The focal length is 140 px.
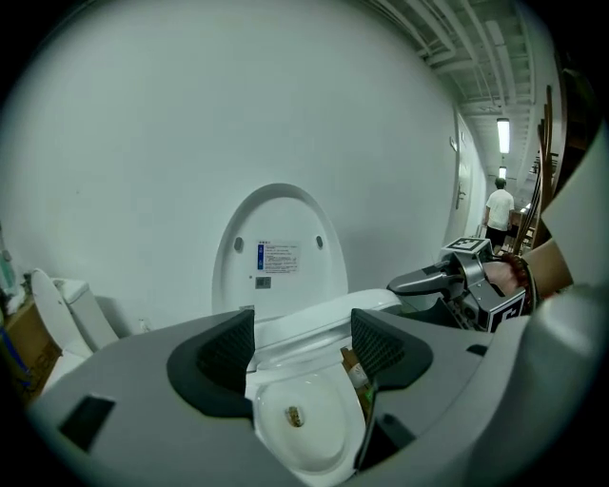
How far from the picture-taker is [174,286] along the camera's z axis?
429 mm

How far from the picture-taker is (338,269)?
0.486m

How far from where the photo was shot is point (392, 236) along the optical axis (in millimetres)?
798

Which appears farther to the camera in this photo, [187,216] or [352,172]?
[352,172]

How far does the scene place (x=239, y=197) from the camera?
43.1 centimetres

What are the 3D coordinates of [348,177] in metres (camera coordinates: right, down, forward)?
(0.189, -0.271, 0.565)

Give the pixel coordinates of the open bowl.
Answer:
(305, 418)

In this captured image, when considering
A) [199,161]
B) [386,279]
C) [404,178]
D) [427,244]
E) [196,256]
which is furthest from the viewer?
[427,244]

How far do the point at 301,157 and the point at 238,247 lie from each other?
37.5cm

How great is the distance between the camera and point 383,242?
2.550 feet

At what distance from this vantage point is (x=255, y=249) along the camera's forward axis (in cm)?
43.8

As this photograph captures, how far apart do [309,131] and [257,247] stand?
0.454 m

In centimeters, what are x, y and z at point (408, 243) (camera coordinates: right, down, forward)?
(75.4, 1.2, 90.6)

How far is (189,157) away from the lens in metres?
0.341

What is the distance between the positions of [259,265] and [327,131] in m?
0.556

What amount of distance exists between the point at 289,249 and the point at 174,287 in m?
0.477

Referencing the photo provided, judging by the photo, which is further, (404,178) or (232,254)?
(404,178)

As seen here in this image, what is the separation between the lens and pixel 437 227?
1.079 m
